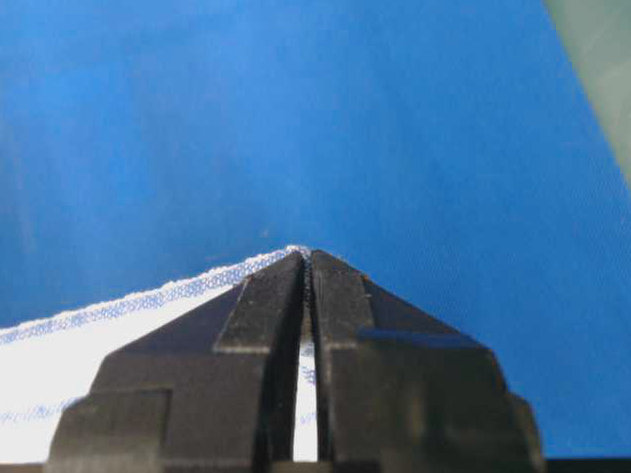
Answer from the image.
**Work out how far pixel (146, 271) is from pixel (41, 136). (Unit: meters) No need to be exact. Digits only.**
0.08

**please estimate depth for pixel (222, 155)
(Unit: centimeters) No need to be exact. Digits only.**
30

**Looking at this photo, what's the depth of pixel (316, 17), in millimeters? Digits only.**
321

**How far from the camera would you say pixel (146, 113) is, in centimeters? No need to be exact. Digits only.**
30

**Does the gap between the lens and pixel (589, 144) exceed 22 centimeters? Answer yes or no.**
yes

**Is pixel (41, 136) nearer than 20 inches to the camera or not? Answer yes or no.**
yes

